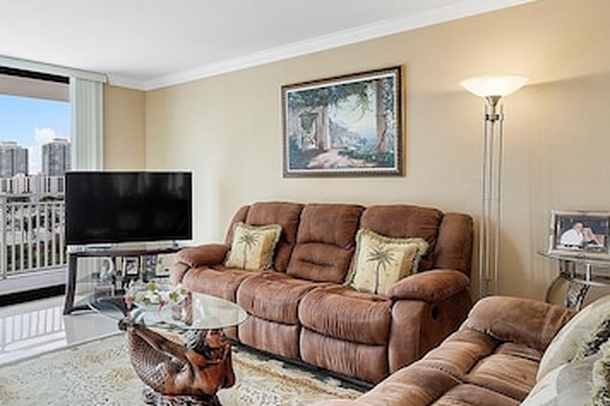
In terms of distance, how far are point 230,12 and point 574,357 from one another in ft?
9.72

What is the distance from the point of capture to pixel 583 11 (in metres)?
3.25

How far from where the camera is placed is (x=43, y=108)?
5.16m

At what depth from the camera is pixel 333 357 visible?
3.14 meters

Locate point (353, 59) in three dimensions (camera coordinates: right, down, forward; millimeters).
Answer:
(379, -1191, 4193)

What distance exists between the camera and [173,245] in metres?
4.82

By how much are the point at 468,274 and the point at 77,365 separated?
2679mm

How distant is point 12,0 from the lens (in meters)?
3.09

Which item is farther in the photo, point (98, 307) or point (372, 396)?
point (98, 307)

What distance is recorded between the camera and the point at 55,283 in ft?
17.2

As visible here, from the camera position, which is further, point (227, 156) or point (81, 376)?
point (227, 156)

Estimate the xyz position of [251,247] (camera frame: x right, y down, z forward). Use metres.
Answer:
(-0.46, 0.36, 4.12)

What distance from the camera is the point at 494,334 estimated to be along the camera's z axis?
2.58 metres

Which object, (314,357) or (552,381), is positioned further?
(314,357)

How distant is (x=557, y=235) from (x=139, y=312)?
99.9 inches

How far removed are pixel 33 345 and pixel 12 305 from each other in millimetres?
1332

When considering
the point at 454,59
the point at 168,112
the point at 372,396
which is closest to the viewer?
the point at 372,396

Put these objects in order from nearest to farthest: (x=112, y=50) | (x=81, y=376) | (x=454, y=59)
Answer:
1. (x=81, y=376)
2. (x=454, y=59)
3. (x=112, y=50)

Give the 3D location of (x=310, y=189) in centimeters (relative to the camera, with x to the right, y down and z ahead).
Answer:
(3, -13, 450)

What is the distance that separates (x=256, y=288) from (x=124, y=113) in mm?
3200

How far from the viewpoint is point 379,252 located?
3.50m

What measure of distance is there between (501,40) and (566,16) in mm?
384

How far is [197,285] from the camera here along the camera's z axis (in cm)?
386
